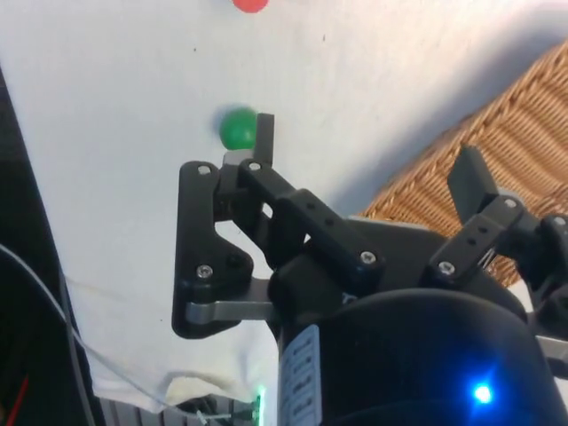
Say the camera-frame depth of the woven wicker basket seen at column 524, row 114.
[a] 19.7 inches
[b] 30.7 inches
a
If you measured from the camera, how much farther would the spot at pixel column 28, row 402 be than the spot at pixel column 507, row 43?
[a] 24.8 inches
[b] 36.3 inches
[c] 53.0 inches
a
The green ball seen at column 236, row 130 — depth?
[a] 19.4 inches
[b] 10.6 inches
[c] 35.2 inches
a
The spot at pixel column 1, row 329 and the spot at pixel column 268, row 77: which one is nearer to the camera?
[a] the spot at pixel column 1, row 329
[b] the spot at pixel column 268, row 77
b
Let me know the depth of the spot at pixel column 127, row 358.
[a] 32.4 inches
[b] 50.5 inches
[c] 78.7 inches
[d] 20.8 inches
a
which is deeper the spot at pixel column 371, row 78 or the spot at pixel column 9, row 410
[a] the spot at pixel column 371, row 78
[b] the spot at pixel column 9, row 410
b
